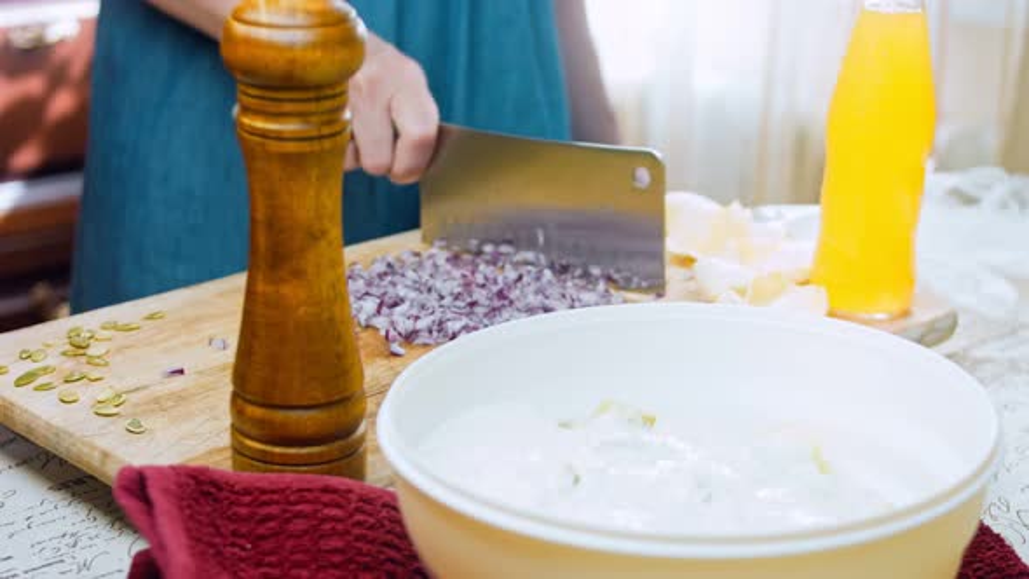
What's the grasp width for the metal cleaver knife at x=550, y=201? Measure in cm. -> 8 cm
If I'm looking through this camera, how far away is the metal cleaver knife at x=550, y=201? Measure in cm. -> 150 cm
